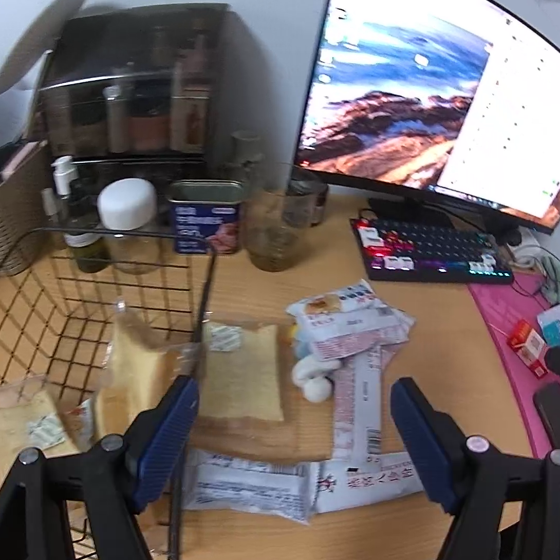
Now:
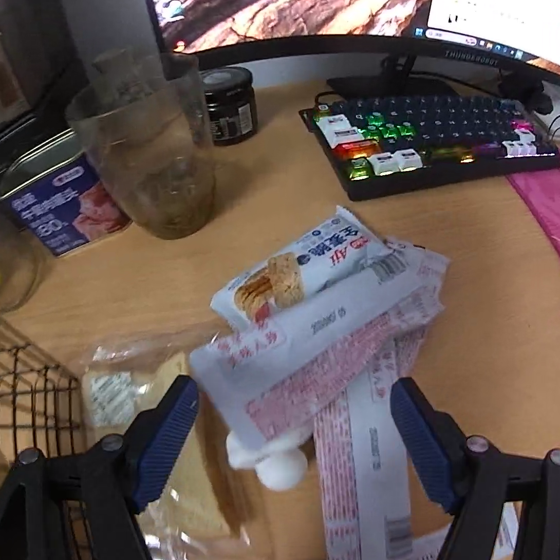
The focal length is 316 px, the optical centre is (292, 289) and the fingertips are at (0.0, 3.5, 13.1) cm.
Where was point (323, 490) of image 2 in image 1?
[336, 405]
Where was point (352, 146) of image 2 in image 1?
[376, 248]
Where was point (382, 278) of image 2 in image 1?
[380, 314]
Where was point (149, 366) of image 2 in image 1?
[252, 327]
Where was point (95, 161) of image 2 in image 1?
[243, 209]
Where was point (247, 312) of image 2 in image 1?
[310, 315]
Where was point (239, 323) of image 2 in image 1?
[302, 321]
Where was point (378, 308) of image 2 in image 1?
[376, 326]
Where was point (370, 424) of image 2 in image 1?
[364, 379]
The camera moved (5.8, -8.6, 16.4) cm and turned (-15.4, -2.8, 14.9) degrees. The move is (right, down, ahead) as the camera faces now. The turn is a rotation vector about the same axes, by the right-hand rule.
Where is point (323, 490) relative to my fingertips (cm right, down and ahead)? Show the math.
Same point in image 1: (336, 405)
Lens distortion: too large to triangulate
Estimated depth ≈ 13.8 cm
Right of the camera ≈ 1.6 cm
Down from the camera ≈ 10.3 cm
From the fingertips = (right, down, depth) - fingertips = (1.6, 10.3, 13.8) - (0.0, 3.5, 13.1) = (1.6, 6.8, 0.7) cm
If I closed now, would that point be between the fingertips? no
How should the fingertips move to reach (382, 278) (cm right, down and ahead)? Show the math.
Same point in image 1: (380, 314)
Lens distortion: small
With the camera's turn undone = (380, 314) rotated by (15.4, 2.8, -14.9) degrees = (392, 202)
Disparity in y = 202 - 278 = -76 px
Pixels from centre = 202 - 289 = -87 px
Depth = (focal length * move down - pixels from centre * move ahead) / disparity = (316 * (-8.6) - (-87) * 16.4) / (-76) = (-2717.6 - (-1426.8)) / (-76) = -1290.8 / (-76) = 17.0 cm
Right of the camera ≈ 5.0 cm
Down from the camera ≈ -0.6 cm
From the fingertips = (right, down, depth) - fingertips = (5.0, -0.6, 17.0) - (0.0, 3.5, 13.1) = (5.0, -4.1, 3.9) cm
If I closed now, would that point be between the fingertips? no
